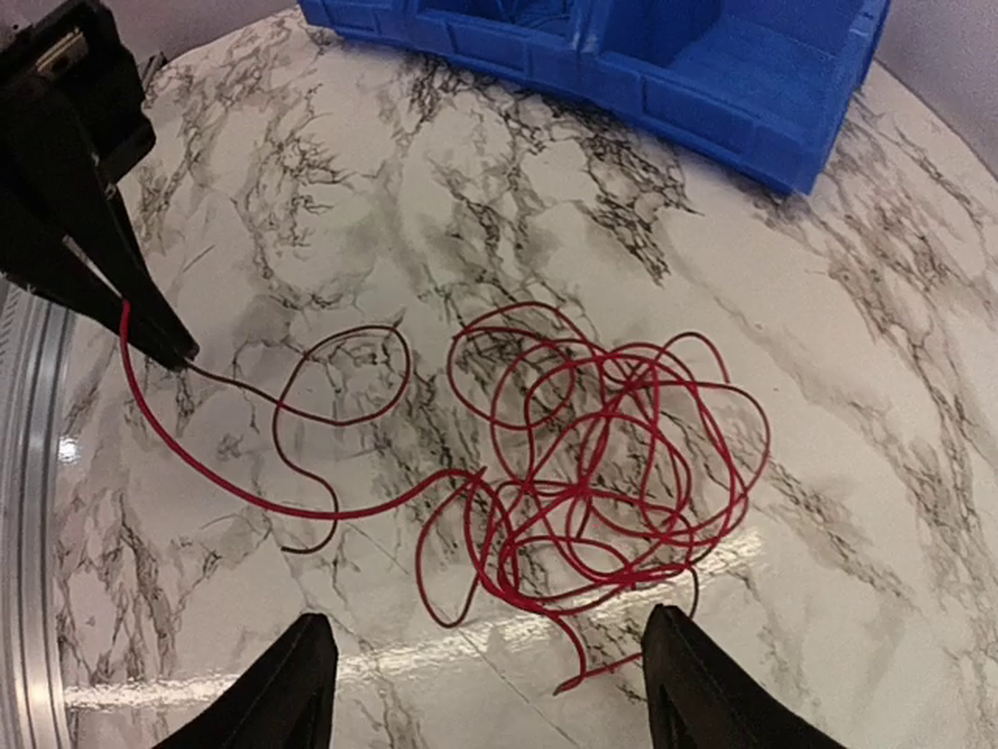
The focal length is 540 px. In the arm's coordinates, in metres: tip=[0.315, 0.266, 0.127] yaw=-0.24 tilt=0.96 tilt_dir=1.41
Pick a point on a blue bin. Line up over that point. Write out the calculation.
Blue bin: pixel (750, 81)
Spot straight below the gripper: (524, 643)
Error right in the picture ≈ 0.189 m
Error up in the picture ≈ 0.343 m
Picture right, in the arm's axes = (cos(yaw), sin(yaw)) = (cos(-0.24), sin(-0.24)) = (0.971, -0.238)
Picture up, in the arm's axes = (-sin(yaw), cos(yaw)) = (0.238, 0.971)
Move = error right × picture right + error up × picture up = 0.189 × (0.971, -0.238) + 0.343 × (0.238, 0.971) = (0.265, 0.288) m
Target = tip + move = (0.315, 0.266) + (0.265, 0.288) = (0.580, 0.554) m
Distance to move = √(0.265² + 0.288²) = 0.391 m
Already lined up (within 0.02 m)? 0.391 ≥ 0.02, so no
